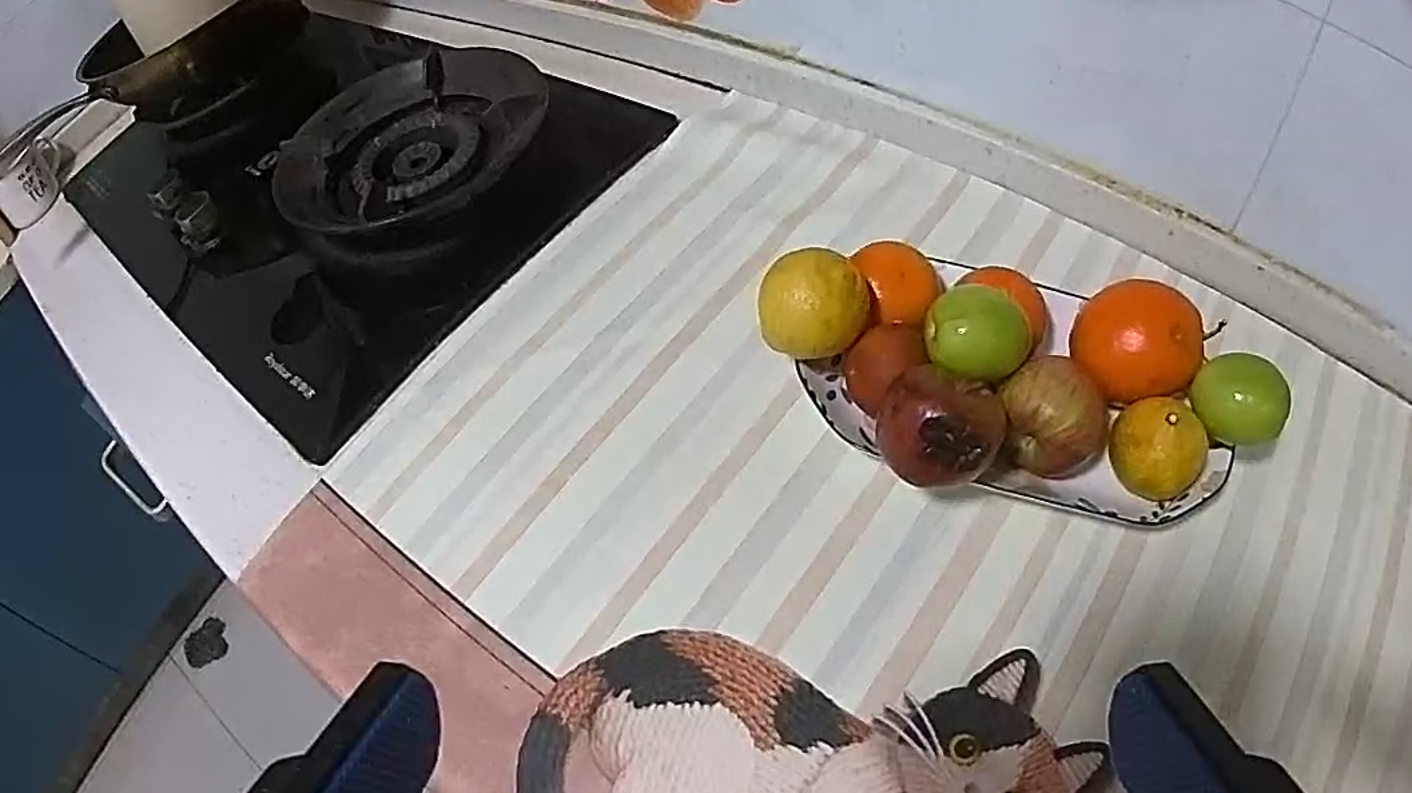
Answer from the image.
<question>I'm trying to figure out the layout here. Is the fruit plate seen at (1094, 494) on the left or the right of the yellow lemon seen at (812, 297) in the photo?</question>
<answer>right</answer>
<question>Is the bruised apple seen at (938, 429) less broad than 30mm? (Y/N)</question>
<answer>N</answer>
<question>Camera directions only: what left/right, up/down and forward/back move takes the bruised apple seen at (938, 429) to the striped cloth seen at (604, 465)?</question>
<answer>left by 180mm, then down by 22mm, then forward by 94mm</answer>
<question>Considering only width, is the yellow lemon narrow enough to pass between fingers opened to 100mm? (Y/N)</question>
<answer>Y</answer>
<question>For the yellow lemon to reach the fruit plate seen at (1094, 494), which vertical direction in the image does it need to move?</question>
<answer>down</answer>
